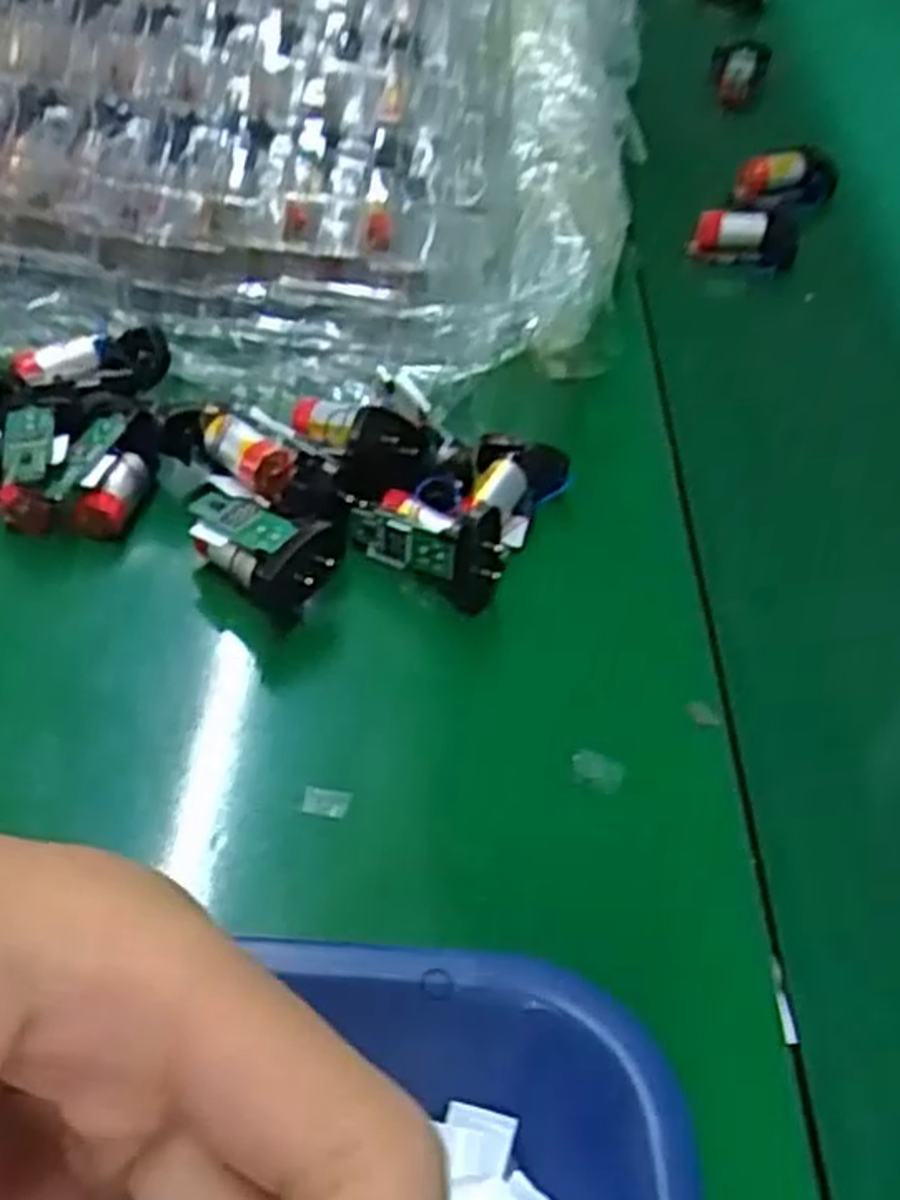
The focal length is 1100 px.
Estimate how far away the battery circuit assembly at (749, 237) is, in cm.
52.3
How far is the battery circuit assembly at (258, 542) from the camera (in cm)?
34.4
